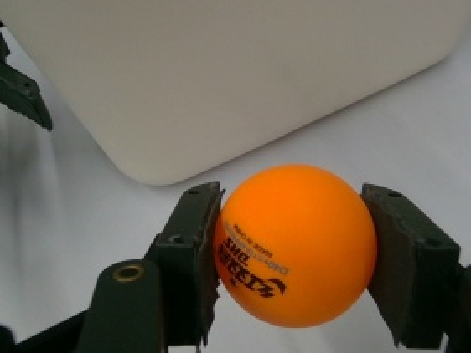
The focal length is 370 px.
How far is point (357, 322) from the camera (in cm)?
16.5
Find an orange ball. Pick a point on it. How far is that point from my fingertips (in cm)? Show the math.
Where the fingertips would meet: pixel (283, 205), depth ~ 11.2 cm
Orange ball: pixel (295, 246), depth ~ 6.2 cm
Ahead = object depth - fingertip depth = 6.2 - 11.2 = -5.0 cm
Right of the fingertips ~ -0.2 cm
Down from the fingertips ~ 0.4 cm
Total distance = sqrt(ahead**2 + right**2 + down**2) = sqrt((-5.0)**2 + (-0.2)**2 + 0.4**2) = 5.0 cm
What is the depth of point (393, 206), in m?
0.082
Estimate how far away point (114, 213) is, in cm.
22.0
